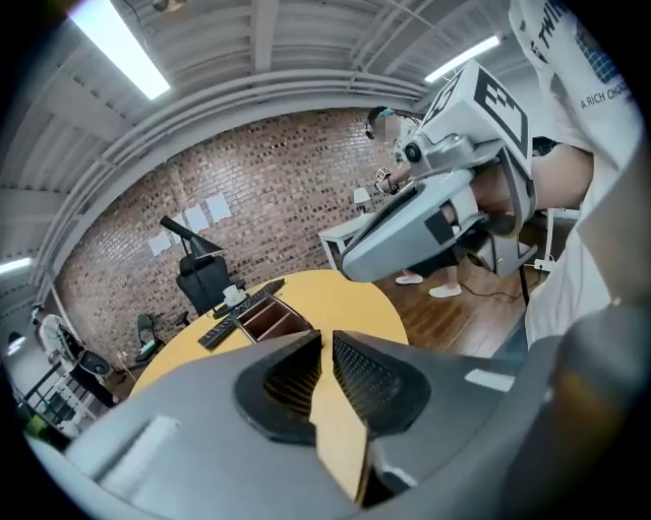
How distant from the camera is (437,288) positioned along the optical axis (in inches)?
50.42

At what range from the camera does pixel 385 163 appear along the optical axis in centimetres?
209.4

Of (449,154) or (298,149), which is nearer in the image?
(449,154)

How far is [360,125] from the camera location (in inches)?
73.28

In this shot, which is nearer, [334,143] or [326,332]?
[326,332]

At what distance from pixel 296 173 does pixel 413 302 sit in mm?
1928

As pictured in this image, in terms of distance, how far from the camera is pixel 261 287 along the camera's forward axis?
803 mm

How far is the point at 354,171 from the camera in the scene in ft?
6.402

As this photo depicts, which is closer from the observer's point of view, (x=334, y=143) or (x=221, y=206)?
(x=221, y=206)

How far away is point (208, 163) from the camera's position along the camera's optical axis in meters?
1.353

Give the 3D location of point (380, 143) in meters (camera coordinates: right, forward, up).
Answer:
(0.880, 2.018, 1.816)

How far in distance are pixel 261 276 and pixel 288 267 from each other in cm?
34.6

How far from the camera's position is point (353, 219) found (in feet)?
6.689

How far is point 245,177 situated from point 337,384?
198.9 centimetres

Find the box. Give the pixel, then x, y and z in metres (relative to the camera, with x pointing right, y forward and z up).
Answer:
(271, 320), at (-0.128, 0.337, -0.148)

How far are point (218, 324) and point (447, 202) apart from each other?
71.8 centimetres

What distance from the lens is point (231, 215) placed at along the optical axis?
1.564 metres

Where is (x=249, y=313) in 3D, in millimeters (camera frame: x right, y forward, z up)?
(-184, 341, -136)
